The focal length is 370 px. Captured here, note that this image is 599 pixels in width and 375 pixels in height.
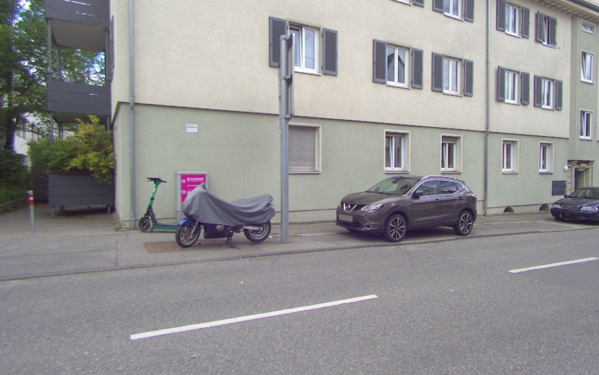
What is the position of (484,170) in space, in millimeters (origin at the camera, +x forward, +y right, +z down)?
(15670, 7885, -707)

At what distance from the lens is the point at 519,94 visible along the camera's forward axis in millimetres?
16663

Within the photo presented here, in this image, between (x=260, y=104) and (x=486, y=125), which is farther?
(x=486, y=125)

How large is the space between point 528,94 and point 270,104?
43.5 feet

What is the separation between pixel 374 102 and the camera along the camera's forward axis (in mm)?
12680

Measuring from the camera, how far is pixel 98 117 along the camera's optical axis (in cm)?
1376

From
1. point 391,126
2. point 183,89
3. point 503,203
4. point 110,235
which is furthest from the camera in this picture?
point 503,203

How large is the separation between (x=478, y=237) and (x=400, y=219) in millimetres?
2632

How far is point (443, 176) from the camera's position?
14532 millimetres

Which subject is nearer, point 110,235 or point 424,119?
point 110,235

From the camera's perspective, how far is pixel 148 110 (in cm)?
926

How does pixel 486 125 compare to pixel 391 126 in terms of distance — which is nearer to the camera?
pixel 391 126

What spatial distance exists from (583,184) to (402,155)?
13029 mm

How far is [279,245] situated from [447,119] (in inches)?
384

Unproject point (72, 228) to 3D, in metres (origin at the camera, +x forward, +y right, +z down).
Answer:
(9.37, -5.74, 0.99)

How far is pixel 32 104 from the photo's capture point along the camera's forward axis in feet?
56.3

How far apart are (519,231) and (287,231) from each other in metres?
7.21

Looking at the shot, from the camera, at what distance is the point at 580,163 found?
761 inches

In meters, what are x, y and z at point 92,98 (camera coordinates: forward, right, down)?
(12.58, -7.09, -2.92)

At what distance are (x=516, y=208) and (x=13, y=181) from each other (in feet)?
81.1

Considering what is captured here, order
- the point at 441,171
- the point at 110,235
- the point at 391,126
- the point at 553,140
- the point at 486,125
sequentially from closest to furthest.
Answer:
the point at 110,235, the point at 391,126, the point at 441,171, the point at 486,125, the point at 553,140

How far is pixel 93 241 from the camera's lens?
7.78 metres

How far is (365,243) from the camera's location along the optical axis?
8571 mm
